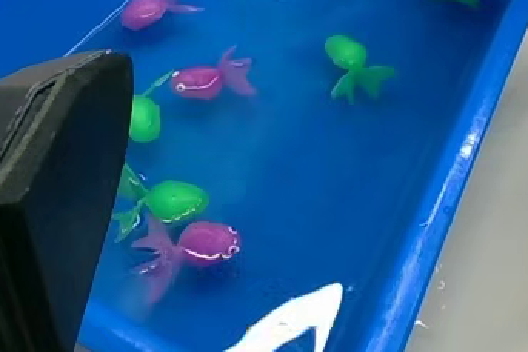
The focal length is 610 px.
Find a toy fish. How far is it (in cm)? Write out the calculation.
Position in the image: (345, 51)
Opposite edges: (329, 57), (378, 94)
Apparent size = √((378 − 329)² + (94 − 57)²) = 61 px
Actual size ≈ 3.0 cm
Depth = focal length × actual size ÷ apparent size = 610 × 3.0 ÷ 61 = 30.0 cm
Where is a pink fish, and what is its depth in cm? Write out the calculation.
Position in the image: (200, 82)
Opposite edges: (172, 77), (249, 70)
Apparent size = √((249 − 172)² + (77 − 70)²) = 77 px
Actual size ≈ 3.6 cm
Depth = focal length × actual size ÷ apparent size = 610 × 3.6 ÷ 77 = 28.5 cm
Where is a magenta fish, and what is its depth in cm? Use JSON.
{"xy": [208, 243], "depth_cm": 21.4}
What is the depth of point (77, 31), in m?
0.268
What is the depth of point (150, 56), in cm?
28.9
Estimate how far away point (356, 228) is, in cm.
24.0
